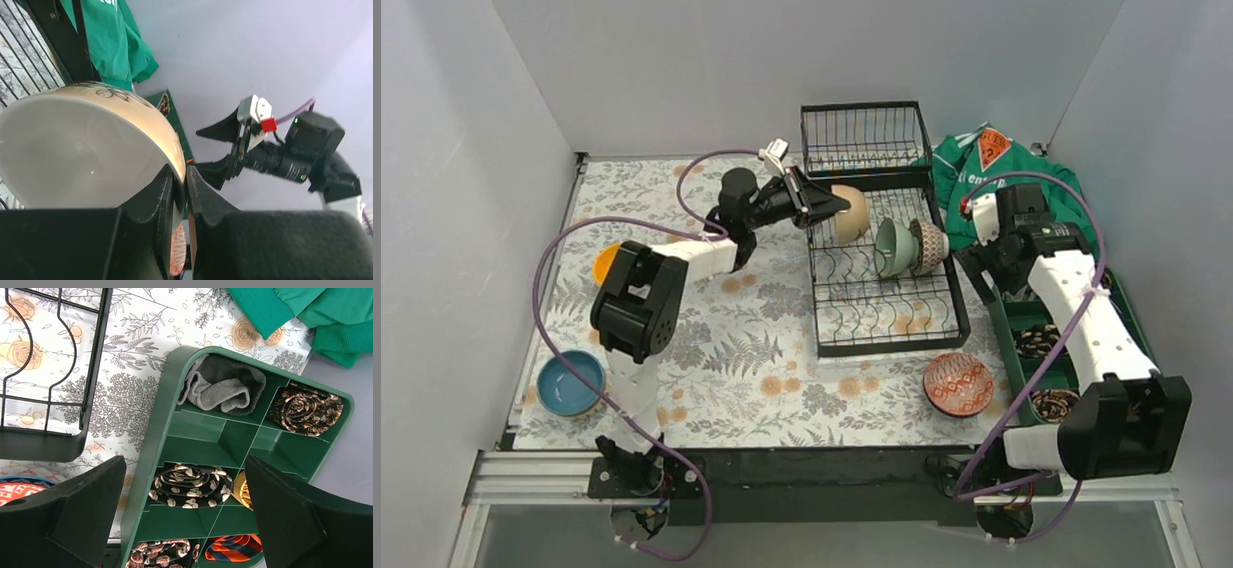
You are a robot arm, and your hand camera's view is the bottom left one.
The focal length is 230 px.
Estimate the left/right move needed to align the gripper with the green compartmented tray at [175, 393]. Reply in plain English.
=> 0.3 inches left, roughly.
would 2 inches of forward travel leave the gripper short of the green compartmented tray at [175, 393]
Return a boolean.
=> true
